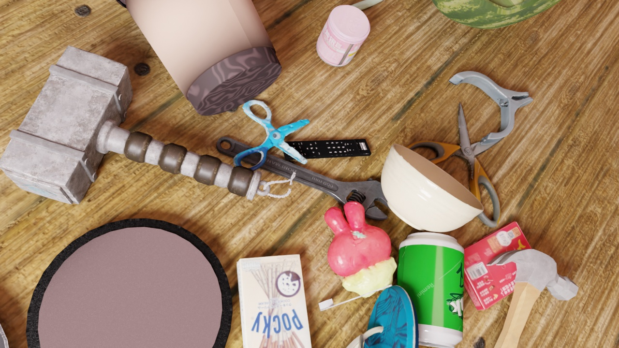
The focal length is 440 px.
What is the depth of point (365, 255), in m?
0.59
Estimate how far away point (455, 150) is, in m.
0.72
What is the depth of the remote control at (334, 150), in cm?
66.2
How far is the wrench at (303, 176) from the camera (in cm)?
64.2
